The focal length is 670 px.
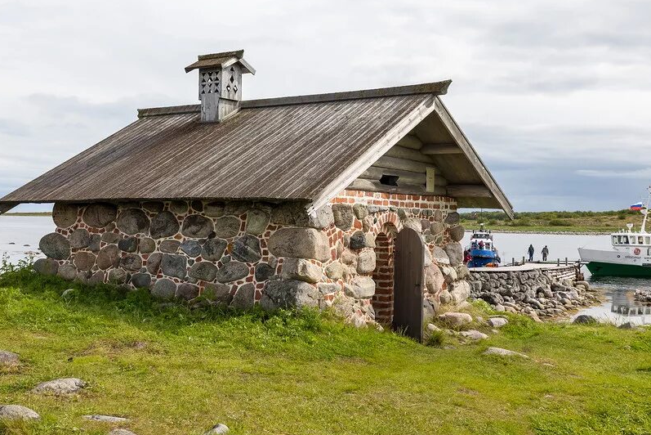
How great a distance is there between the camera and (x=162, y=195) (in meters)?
12.3

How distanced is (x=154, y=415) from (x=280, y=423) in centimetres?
130

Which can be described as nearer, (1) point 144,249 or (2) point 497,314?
(1) point 144,249

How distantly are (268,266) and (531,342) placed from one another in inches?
212

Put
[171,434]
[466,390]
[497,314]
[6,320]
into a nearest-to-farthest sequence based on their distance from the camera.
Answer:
[171,434] → [466,390] → [6,320] → [497,314]

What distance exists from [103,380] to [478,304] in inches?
421

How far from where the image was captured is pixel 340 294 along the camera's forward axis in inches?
465

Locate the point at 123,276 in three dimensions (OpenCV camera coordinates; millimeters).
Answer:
(-4041, 1183, 13556)

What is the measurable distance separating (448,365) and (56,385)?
549 cm

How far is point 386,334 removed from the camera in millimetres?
11931

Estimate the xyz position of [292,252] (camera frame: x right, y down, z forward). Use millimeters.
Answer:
(-562, 583, 11284)

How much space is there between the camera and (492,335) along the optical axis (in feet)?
44.5

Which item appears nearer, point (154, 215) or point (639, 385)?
point (639, 385)

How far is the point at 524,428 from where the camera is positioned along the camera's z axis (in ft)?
23.9

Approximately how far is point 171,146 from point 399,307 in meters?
6.48

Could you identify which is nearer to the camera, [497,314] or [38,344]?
[38,344]

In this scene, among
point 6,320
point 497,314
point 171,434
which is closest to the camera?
point 171,434

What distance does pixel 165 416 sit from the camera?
6951 mm

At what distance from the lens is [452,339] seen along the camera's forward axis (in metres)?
12.5

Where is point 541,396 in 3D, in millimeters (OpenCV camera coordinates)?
(2792, 2300, 8580)

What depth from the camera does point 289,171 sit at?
38.5 feet

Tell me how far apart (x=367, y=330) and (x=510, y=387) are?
3.24m

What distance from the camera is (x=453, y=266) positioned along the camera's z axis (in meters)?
15.5
